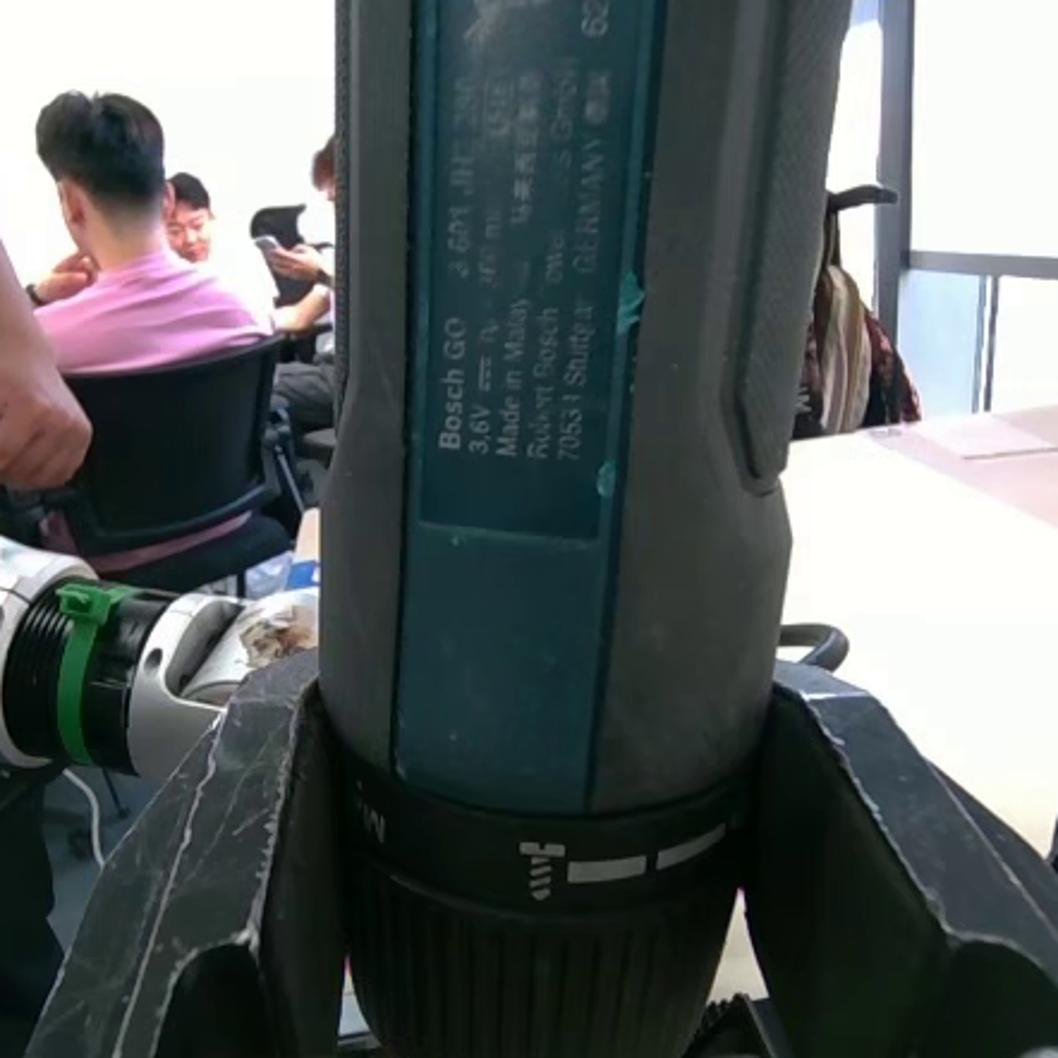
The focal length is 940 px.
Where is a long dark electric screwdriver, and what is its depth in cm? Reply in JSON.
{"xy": [580, 180], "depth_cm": 5.9}
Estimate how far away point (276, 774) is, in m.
0.07
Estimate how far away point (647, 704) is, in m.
0.07
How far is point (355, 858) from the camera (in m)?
0.08
